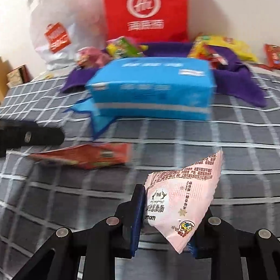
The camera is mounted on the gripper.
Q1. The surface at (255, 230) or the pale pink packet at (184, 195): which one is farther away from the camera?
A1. The surface at (255, 230).

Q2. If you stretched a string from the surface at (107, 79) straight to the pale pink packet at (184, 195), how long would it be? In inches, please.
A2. About 7 inches.

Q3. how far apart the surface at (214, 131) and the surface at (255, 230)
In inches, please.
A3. About 5 inches.

